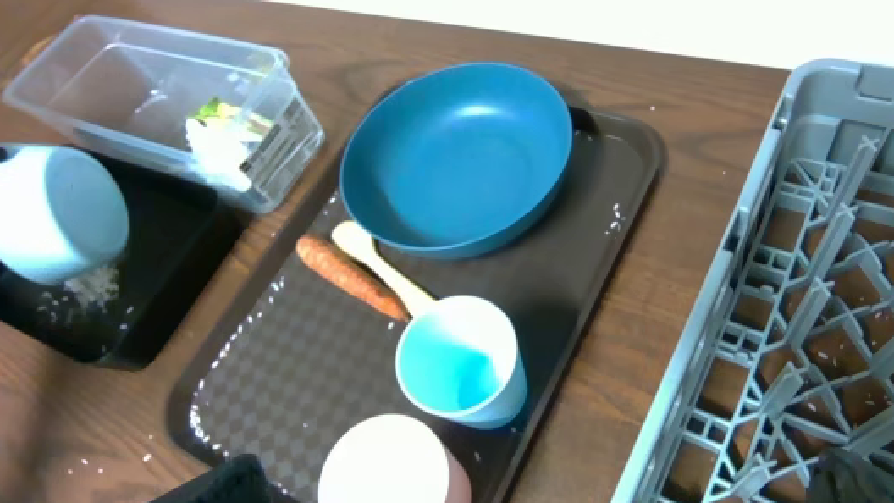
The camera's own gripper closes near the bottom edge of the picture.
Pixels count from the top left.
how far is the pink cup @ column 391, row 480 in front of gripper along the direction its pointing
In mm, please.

167

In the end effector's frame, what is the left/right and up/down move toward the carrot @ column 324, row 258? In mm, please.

175 to the left and 90 down

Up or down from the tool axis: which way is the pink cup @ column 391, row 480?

down

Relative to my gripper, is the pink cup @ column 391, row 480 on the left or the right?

left

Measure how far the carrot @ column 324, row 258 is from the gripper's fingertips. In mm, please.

413

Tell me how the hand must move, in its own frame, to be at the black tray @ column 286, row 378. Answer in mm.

200 to the left, 175 down and 309 forward

